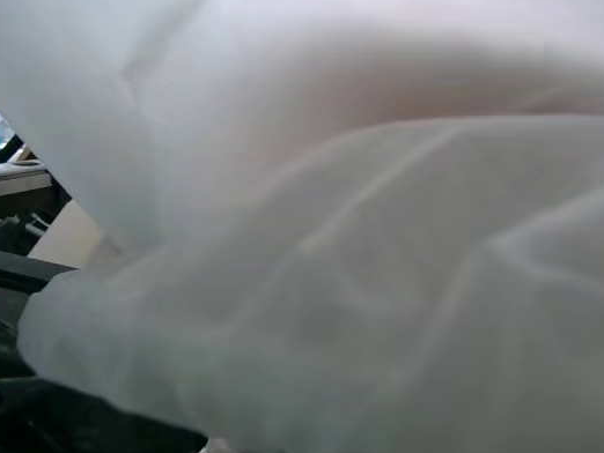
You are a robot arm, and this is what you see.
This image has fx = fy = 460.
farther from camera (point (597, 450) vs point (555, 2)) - point (555, 2)
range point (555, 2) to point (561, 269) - 71 millimeters
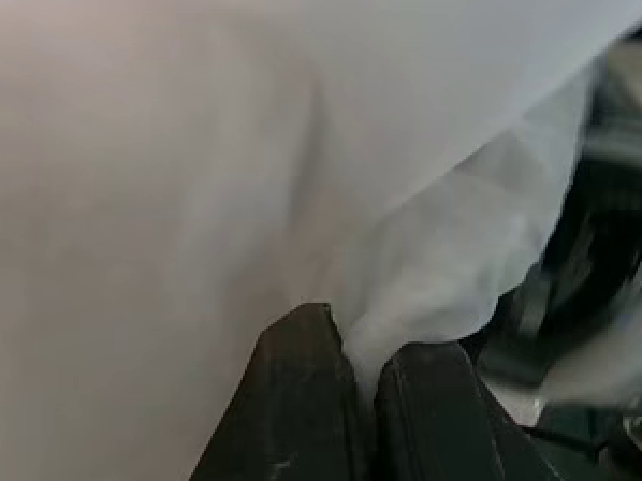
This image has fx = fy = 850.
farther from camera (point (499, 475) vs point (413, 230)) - point (413, 230)
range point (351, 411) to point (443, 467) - 10 millimeters
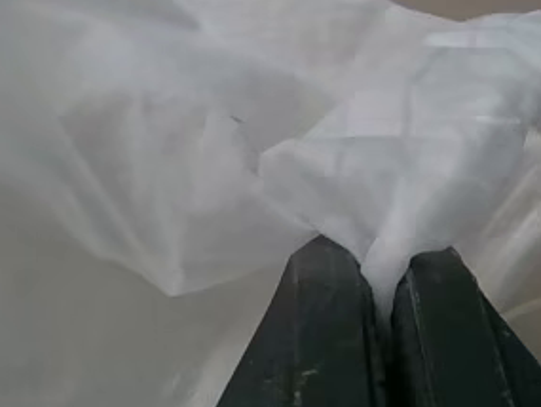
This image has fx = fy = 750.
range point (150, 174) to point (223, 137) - 13 millimeters
